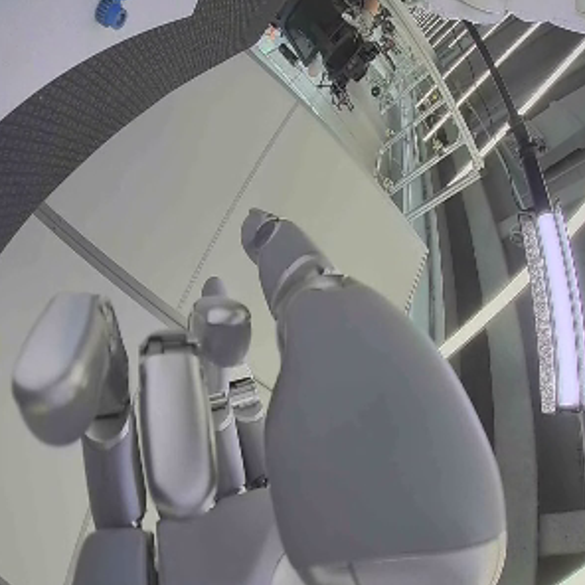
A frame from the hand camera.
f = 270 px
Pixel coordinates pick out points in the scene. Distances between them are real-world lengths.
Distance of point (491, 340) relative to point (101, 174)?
3091 mm

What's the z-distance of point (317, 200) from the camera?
1253 mm

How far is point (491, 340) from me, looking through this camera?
2157 mm

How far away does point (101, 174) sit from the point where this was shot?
935 mm

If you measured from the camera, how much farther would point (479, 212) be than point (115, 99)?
2346 mm

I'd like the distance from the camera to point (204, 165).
1108 mm

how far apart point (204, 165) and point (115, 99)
914 mm

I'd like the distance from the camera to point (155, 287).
1050 mm

